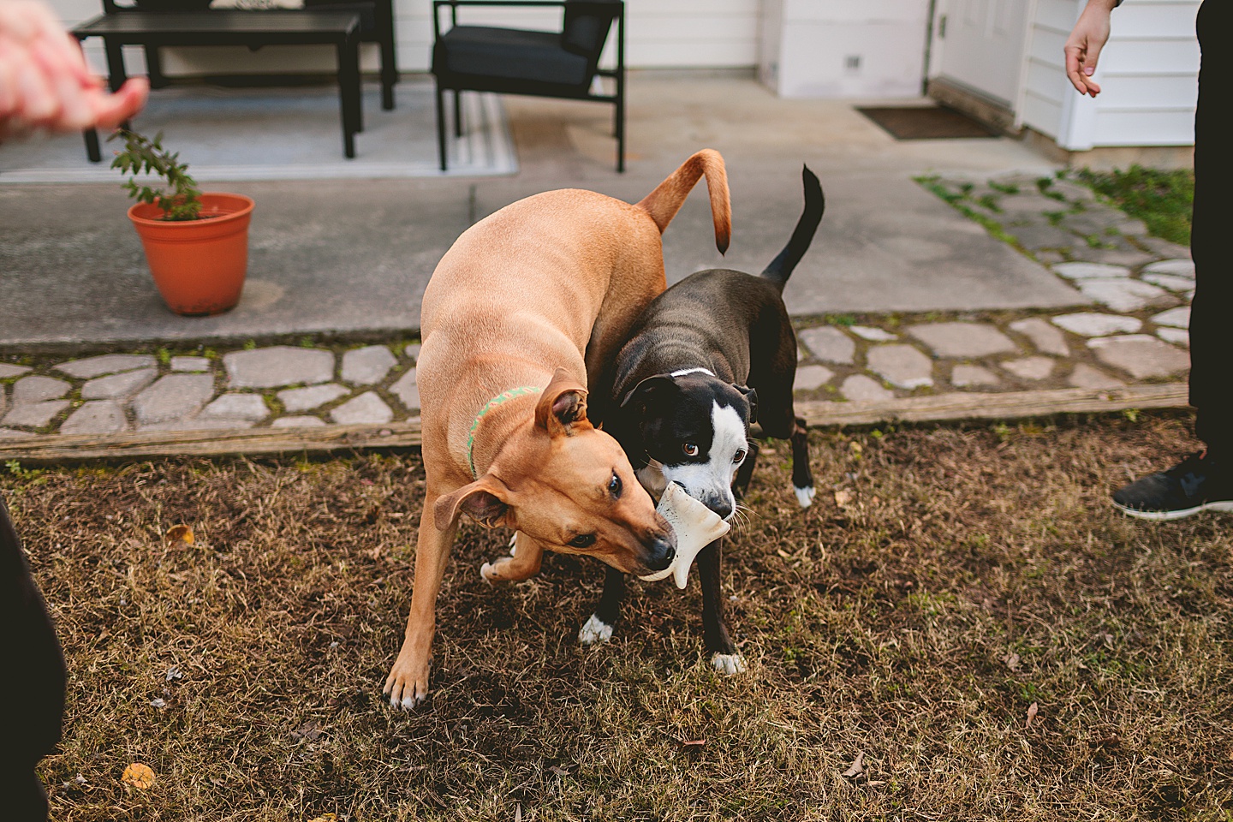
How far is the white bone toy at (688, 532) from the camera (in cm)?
211.1
